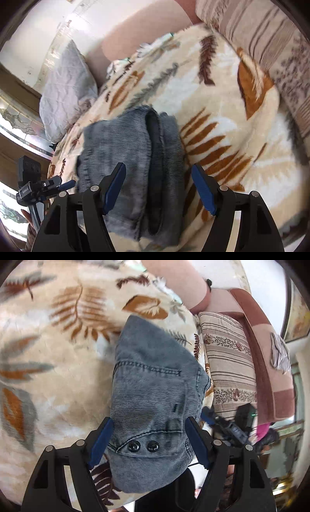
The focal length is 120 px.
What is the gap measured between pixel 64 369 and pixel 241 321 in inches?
35.41

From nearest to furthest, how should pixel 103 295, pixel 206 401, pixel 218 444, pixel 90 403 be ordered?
pixel 218 444 → pixel 90 403 → pixel 103 295 → pixel 206 401

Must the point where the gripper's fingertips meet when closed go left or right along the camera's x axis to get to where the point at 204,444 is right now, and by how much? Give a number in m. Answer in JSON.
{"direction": "right", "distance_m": 0.040}

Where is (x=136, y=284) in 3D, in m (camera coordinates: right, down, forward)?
(-0.037, -0.309, 0.260)

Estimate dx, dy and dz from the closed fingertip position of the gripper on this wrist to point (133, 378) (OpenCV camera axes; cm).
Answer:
(-1.8, -4.3, 0.6)

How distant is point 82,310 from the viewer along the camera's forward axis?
0.143 meters

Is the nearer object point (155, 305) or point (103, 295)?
point (103, 295)

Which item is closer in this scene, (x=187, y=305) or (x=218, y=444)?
(x=218, y=444)

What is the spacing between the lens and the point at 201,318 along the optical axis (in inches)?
19.81

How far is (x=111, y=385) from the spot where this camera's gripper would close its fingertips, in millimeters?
72

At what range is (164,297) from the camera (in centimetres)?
36.9

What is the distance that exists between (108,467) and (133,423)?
0.276ft

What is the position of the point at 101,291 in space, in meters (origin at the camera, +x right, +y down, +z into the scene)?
(-0.100, -0.197, 0.173)

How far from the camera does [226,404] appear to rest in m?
0.389

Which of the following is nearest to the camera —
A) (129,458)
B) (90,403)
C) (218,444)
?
(218,444)

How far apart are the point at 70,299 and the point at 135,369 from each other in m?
0.172

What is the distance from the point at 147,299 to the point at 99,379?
0.282 meters

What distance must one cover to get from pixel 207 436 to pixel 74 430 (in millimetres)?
140

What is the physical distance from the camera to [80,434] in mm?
118

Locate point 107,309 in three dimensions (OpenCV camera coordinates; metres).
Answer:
(-0.079, -0.146, 0.181)

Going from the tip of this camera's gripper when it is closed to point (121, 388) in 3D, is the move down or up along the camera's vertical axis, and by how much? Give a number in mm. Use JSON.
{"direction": "up", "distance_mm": 32}

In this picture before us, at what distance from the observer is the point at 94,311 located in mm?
160

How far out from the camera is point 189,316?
51.3 centimetres

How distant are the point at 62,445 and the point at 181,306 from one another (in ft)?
2.157

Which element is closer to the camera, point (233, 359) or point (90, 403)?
point (90, 403)

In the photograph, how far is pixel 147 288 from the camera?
0.294m

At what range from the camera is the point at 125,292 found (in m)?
0.224
